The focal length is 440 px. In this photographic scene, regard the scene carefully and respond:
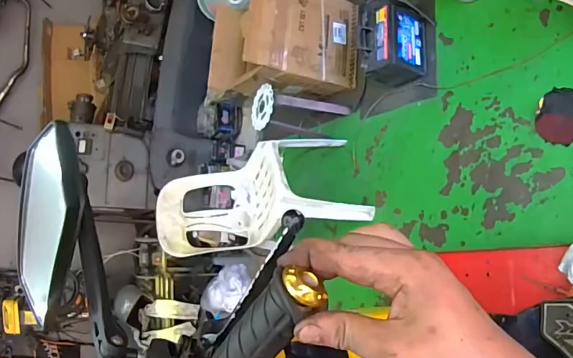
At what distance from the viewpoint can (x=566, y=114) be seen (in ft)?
3.49

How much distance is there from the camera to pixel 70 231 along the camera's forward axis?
0.849 ft

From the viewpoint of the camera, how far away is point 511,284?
104.0 centimetres

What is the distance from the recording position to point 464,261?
1.17 metres

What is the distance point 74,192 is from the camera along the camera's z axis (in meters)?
0.26

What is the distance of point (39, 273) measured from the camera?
0.867 feet

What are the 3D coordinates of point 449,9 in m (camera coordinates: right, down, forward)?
(0.587, -0.661, 1.518)

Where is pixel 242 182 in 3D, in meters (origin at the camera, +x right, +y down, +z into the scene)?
(-0.192, 0.012, 1.934)

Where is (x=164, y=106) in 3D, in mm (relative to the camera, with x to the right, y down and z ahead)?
(-696, -396, 2393)

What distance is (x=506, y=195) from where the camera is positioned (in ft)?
4.05

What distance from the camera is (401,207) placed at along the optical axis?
64.80 inches

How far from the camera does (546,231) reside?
1.09 meters
